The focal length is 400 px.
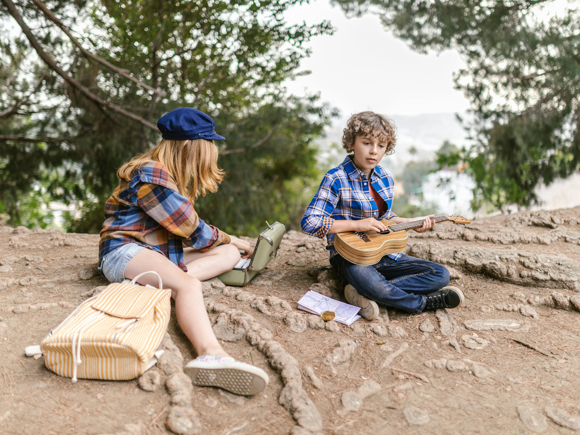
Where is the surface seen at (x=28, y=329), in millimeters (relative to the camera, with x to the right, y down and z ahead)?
(-1433, 615, 2232)

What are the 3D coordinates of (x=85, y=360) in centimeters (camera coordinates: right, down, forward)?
(-90, 63, 179)

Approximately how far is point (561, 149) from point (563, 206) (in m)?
1.25

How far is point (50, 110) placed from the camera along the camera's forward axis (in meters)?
5.94

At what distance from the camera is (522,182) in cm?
688

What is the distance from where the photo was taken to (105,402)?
5.65 feet

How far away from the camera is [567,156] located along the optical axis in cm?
620

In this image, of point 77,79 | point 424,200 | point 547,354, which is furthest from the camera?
point 424,200

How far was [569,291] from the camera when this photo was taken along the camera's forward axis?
116 inches

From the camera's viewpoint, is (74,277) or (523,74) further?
(523,74)

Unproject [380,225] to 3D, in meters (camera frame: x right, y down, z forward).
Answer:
(0.56, 0.05, 2.52)

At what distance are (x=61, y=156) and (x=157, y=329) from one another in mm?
5411

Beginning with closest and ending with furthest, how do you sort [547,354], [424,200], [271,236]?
[547,354]
[271,236]
[424,200]

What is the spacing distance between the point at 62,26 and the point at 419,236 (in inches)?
169

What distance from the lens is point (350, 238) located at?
2.59m

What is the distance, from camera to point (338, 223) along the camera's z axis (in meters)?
2.61

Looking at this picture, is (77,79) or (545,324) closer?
(545,324)

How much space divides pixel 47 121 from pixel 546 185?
7.97 m

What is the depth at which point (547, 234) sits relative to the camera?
3.82 metres

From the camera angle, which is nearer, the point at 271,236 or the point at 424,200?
the point at 271,236

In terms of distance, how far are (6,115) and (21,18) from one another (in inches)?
58.3

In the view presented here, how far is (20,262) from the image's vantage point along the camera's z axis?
3.24 metres

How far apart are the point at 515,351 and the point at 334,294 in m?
1.15
